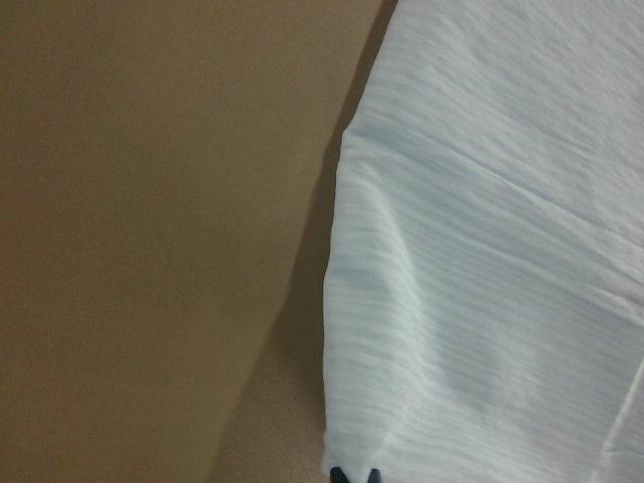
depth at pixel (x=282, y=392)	187 mm
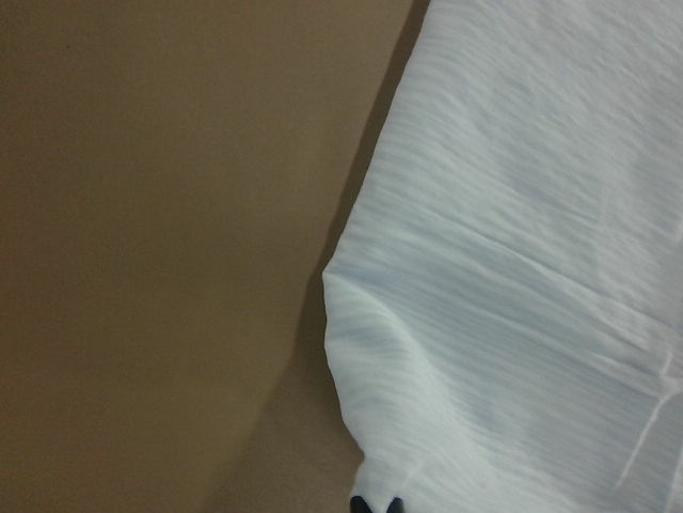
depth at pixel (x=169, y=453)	188 mm
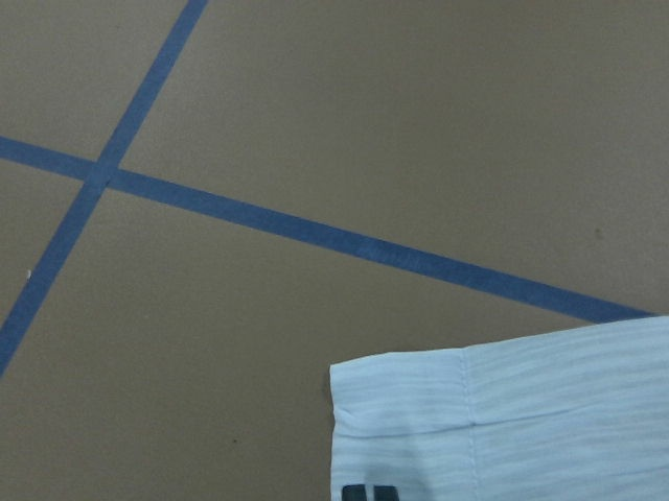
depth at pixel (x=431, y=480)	163 mm
